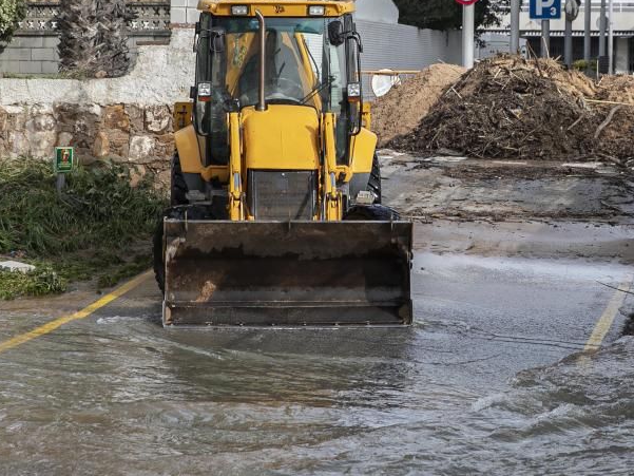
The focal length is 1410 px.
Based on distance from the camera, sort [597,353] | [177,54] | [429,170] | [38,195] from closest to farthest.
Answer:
1. [597,353]
2. [38,195]
3. [177,54]
4. [429,170]

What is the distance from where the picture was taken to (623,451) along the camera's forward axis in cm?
784

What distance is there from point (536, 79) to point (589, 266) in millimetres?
12312

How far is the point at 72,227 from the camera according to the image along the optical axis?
15.8m

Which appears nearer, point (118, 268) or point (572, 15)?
point (118, 268)

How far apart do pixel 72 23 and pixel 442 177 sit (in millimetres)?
6166

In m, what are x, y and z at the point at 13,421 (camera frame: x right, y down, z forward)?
(-1.79, 1.08, 8.42)

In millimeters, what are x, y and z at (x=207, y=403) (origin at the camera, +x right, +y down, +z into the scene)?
(-687, 1039, 8908)

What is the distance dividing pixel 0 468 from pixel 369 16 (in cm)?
3283

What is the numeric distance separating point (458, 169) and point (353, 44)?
32.5 feet

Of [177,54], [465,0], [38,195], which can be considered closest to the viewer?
[38,195]

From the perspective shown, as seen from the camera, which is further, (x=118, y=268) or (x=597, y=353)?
(x=118, y=268)

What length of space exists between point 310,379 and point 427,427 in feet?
4.96

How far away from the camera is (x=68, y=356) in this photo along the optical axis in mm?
10351

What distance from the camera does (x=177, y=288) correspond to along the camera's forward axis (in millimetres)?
11371

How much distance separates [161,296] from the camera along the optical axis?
505 inches

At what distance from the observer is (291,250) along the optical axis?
445 inches

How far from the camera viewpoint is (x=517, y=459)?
7.71m

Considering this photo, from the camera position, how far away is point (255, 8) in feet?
42.3

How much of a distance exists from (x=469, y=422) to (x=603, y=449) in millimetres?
916

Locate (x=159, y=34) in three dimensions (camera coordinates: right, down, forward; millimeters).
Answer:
(-2689, -3488, 24178)

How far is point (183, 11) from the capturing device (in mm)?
19561
